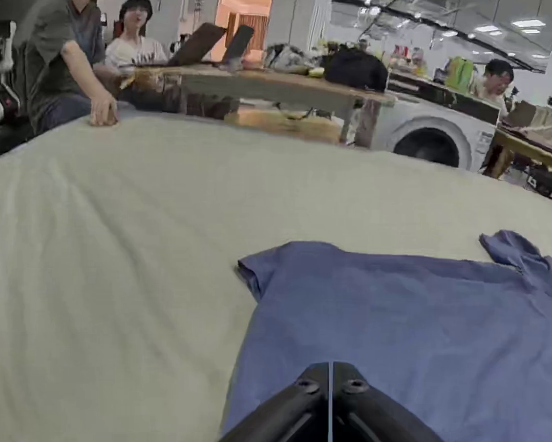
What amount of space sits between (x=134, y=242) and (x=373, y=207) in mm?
408

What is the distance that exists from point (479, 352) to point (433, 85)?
3.873ft

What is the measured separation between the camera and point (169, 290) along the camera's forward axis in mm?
298

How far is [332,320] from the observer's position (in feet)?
0.91

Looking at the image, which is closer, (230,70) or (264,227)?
(264,227)

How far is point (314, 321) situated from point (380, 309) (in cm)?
7.9

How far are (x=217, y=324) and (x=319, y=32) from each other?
743.6cm

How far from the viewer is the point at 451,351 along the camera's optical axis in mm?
249

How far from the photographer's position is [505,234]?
0.45m

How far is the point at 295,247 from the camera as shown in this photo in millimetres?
361

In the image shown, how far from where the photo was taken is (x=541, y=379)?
207 millimetres

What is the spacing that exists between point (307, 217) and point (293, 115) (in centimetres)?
129.2

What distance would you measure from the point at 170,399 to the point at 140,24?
195.3 centimetres

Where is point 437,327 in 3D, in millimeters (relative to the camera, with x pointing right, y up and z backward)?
(177, -120, -276)

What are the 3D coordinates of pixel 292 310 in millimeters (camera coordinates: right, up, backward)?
(15, -89, -283)

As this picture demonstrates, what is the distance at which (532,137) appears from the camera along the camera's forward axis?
103.0 centimetres

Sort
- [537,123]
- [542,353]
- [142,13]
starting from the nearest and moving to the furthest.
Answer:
[542,353] < [537,123] < [142,13]

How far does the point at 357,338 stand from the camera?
26.1cm

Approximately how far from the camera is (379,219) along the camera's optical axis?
1.613ft

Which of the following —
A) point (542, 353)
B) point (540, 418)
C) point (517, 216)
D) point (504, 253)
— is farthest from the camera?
point (517, 216)

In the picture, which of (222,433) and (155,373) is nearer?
(222,433)

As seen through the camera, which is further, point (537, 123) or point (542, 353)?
point (537, 123)

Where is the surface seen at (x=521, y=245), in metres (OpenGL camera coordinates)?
(0.470, -0.042, -0.424)
